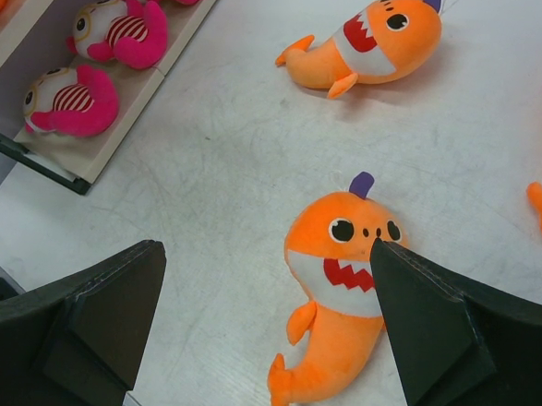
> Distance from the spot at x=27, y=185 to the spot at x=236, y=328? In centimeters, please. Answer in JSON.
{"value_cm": 51.4}
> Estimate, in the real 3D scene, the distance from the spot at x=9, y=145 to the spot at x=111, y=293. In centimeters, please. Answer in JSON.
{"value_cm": 60.4}
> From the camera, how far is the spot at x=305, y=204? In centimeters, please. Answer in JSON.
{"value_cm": 46.3}
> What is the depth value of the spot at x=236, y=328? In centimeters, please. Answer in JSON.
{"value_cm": 43.0}
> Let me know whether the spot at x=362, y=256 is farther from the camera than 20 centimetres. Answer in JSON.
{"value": true}
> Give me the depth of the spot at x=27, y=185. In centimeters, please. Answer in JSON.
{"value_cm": 67.0}
